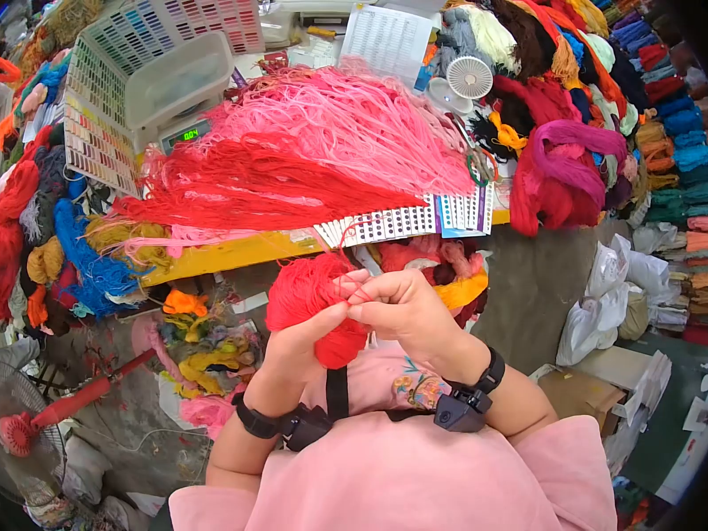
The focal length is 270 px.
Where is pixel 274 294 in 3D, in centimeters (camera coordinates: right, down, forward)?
(-7.3, 2.6, 24.2)

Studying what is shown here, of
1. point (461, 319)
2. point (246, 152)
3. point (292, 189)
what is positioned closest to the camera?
point (246, 152)

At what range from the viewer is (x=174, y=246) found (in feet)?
1.73

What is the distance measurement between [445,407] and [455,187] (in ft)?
1.87

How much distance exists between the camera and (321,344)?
23.8 centimetres

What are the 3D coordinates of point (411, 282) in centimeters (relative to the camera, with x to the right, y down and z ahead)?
(4.8, 1.4, 22.8)

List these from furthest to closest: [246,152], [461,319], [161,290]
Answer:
[461,319] > [161,290] > [246,152]

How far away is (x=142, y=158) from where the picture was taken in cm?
51.1

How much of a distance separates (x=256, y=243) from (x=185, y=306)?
15.56 inches

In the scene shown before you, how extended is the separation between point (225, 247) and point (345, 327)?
44.0 cm

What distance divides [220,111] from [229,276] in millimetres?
777

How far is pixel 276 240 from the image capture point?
0.60 m

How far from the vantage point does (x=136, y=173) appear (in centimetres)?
48.6

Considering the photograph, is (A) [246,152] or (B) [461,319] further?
(B) [461,319]

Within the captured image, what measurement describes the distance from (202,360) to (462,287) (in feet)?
3.49

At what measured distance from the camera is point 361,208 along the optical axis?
0.61 m

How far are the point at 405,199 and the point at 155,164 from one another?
2.007 feet

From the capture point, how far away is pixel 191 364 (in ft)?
3.10

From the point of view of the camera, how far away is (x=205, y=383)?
0.98 meters

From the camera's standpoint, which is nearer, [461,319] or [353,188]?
[353,188]

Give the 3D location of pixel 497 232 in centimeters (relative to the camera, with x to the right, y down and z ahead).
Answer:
(82.3, -18.8, 139.7)

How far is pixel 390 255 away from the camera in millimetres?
1114
